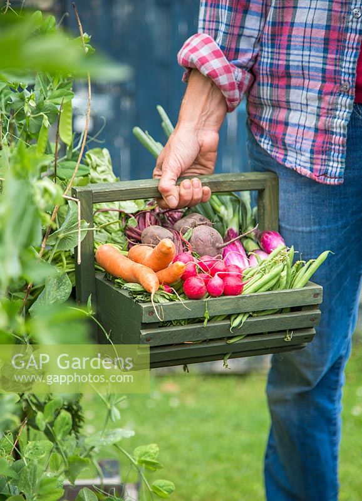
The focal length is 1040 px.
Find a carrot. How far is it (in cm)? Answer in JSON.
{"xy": [126, 268], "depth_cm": 162.4}
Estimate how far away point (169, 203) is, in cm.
174.4
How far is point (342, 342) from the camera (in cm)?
198.8
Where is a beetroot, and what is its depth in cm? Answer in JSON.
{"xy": [191, 222], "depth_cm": 176.4}
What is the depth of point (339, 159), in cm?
180.0
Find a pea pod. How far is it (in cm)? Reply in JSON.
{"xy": [66, 123], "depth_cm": 174.1}
